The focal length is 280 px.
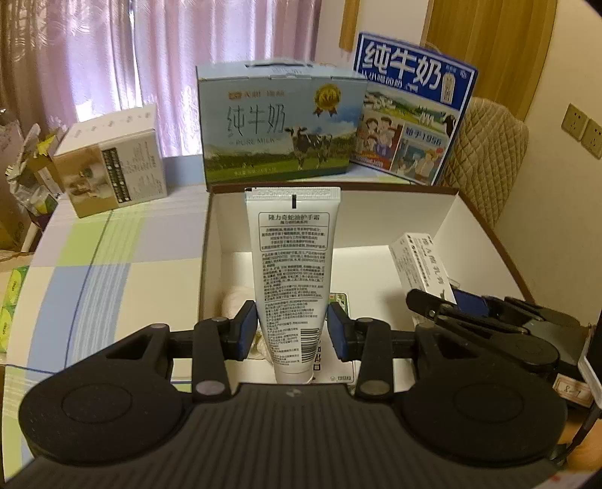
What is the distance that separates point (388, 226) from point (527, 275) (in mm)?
796

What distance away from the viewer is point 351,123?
46.2cm

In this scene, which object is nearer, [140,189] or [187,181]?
[140,189]

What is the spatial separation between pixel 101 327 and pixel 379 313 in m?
0.36

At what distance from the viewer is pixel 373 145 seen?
0.54 meters

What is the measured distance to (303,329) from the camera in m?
0.15

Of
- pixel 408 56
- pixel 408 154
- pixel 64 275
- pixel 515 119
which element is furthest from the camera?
pixel 515 119

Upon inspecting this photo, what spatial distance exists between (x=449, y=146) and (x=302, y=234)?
0.49 m

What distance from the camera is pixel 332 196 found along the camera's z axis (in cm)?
12.8

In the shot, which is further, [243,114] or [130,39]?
[130,39]

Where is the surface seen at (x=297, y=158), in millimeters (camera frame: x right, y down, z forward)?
(5, -145, 482)

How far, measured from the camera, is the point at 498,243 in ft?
0.94

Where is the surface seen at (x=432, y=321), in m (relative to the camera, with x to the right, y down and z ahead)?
(0.105, 0.061, 0.189)

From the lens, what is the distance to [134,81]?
1.00 m

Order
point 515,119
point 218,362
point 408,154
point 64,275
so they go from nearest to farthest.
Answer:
point 218,362 < point 64,275 < point 408,154 < point 515,119

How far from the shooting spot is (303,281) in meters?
0.14

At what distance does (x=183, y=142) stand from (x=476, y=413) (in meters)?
1.54

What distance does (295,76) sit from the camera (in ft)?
1.22

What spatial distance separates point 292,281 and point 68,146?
43.6 cm

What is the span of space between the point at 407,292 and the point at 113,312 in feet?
1.13

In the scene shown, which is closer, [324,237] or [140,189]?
[324,237]

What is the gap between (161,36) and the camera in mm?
912

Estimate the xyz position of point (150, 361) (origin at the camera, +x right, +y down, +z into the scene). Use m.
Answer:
(-0.041, 0.035, 0.068)
